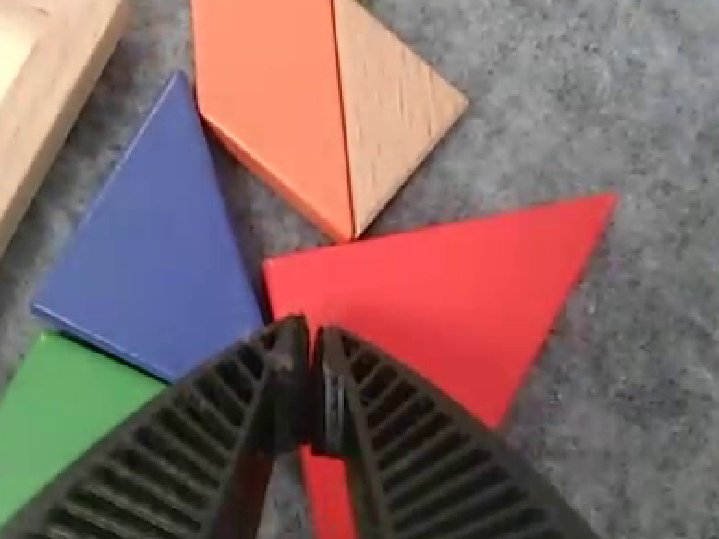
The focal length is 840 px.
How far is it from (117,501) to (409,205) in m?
0.082

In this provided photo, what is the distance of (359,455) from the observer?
0.106 m

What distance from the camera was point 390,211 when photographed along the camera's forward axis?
0.513 feet

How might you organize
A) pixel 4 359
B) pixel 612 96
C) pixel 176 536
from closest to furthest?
pixel 176 536, pixel 4 359, pixel 612 96

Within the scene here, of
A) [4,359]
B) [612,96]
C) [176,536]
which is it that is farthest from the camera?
[612,96]

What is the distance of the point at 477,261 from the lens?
152mm

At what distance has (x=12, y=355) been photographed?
0.141m

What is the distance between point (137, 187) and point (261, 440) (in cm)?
5.2

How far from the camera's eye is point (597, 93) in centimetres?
16.9

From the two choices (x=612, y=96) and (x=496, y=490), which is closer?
(x=496, y=490)

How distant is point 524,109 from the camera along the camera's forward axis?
0.542 feet

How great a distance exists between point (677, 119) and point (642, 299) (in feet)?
0.128

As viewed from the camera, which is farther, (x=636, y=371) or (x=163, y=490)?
(x=636, y=371)

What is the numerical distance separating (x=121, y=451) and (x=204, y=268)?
47 millimetres

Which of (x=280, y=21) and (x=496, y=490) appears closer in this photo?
(x=496, y=490)

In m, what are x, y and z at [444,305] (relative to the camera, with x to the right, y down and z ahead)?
(0.015, 0.006, 0.150)

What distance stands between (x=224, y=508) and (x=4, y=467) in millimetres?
50

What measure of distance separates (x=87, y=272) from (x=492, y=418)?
0.073m

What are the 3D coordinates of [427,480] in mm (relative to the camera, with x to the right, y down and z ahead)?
(8, 24, 98)

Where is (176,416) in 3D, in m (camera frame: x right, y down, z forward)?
(-0.023, 0.018, 0.106)

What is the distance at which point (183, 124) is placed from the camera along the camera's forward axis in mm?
145

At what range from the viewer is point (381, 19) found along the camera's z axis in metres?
0.163

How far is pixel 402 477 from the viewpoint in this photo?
10.0 centimetres
